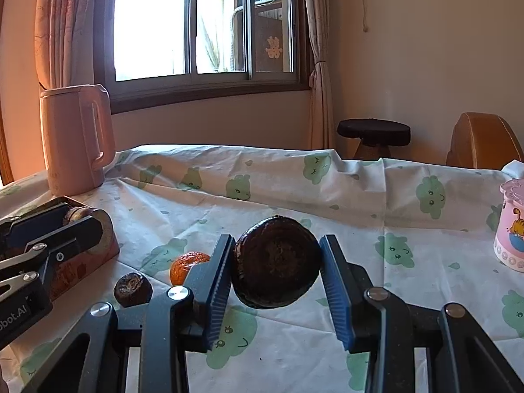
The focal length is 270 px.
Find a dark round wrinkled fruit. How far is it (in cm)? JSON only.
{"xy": [275, 268], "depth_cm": 10.2}
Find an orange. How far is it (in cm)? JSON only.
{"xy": [183, 264], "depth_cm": 21.8}
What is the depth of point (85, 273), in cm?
22.6
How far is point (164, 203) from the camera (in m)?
0.393
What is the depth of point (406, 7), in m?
1.860
